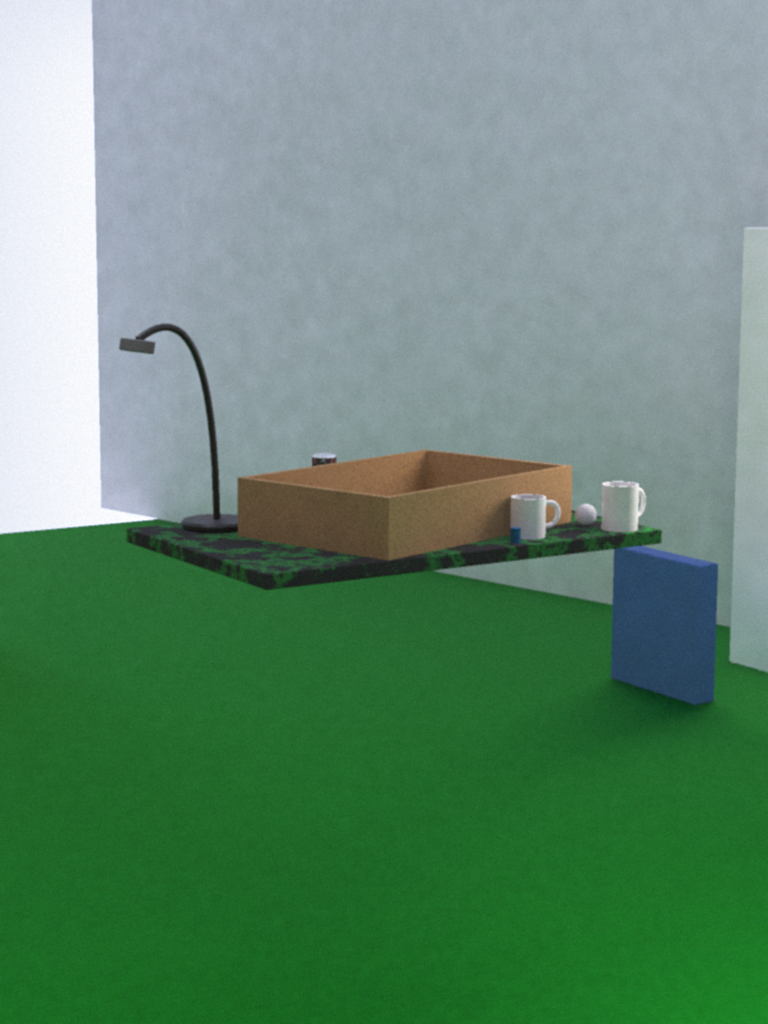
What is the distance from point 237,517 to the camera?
13.512 ft

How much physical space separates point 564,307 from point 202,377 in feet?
10.665

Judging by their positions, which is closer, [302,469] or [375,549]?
[375,549]

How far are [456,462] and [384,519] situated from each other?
65.5cm

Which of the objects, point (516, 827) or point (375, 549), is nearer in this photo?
point (375, 549)

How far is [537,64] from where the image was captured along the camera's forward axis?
7040 mm

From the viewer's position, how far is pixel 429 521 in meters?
3.826

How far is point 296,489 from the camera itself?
152.65 inches

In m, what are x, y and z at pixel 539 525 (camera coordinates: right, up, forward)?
(0.314, -0.027, 3.981)

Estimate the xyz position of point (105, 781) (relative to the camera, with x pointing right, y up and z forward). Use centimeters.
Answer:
(-69.4, -67.1, 491.7)

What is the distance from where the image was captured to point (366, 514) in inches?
148.26

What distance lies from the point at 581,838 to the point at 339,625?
231.3cm

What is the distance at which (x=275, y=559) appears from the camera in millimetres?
3747

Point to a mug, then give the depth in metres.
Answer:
(532, 515), 3.971 metres

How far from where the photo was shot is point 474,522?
3936mm

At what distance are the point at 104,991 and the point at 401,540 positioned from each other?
1001 millimetres

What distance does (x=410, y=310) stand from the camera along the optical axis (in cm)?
761.7

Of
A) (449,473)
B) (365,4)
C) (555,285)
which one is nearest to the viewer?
(449,473)
